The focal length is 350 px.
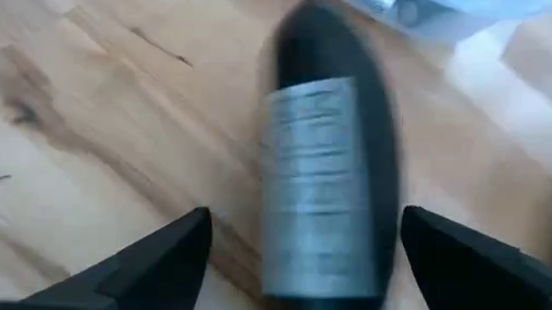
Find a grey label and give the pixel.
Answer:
(323, 186)

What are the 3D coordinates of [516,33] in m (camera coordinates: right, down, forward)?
(0.119, -0.060, 0.175)

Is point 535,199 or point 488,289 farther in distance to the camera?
point 535,199

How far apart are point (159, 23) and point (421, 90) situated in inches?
4.11

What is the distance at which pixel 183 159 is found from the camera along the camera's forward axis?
11.0 centimetres

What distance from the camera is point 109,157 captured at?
10.5cm

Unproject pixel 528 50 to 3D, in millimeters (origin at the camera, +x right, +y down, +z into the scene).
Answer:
(124, -51, 173)

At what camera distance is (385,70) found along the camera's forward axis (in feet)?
0.473

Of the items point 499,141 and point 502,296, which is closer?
point 502,296

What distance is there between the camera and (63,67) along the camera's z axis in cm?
11.1

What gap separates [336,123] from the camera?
8.7 cm

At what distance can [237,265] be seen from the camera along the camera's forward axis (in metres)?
0.104

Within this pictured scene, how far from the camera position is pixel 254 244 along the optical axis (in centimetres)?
10.7

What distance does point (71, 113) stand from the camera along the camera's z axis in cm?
10.6

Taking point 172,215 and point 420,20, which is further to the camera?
point 420,20

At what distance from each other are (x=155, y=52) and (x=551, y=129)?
0.171 m

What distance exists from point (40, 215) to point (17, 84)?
0.041 m

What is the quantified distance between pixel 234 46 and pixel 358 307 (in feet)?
0.313
